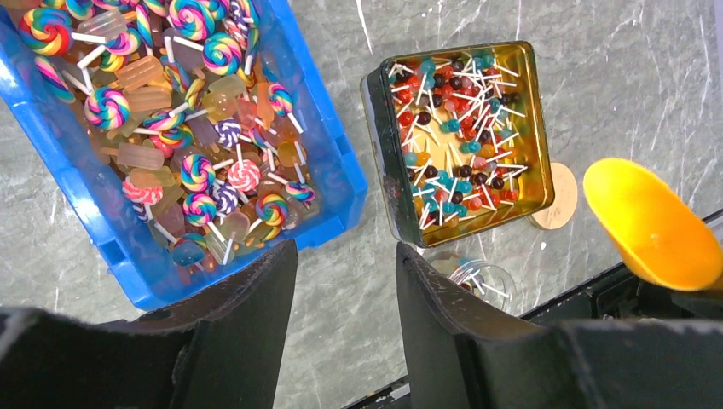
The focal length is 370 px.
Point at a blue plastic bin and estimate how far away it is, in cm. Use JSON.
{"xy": [139, 262], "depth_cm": 20.6}
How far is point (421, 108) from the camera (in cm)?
37.5
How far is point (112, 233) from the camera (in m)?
0.190
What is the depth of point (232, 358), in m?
0.076
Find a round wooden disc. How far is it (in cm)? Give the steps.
Position in the image: (551, 217)
Edges: (544, 228), (570, 170)
Apparent size = sqrt((570 - 544)**2 + (228 - 170)**2) = 64 px
Actual size ~ 8.1 cm
Depth = focal length * actual size / apparent size = 370 * 8.1 / 64 = 46.8 cm
